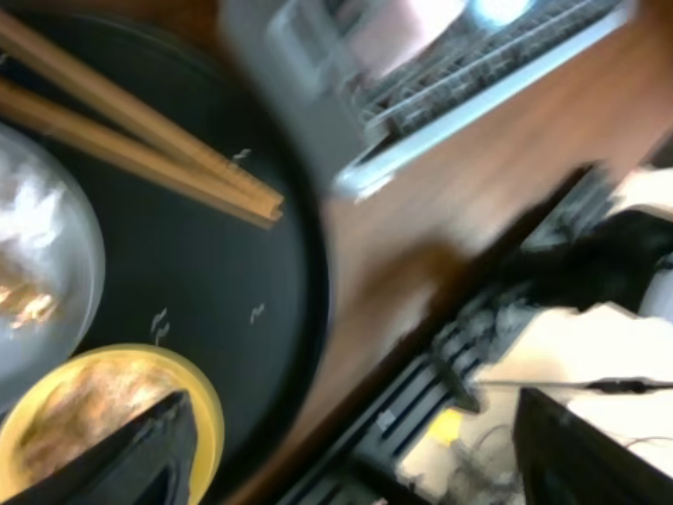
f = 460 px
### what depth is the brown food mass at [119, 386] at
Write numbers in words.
two hundred ninety-eight millimetres

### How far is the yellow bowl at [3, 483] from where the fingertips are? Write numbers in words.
two hundred seventy-six millimetres

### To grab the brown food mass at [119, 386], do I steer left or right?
left

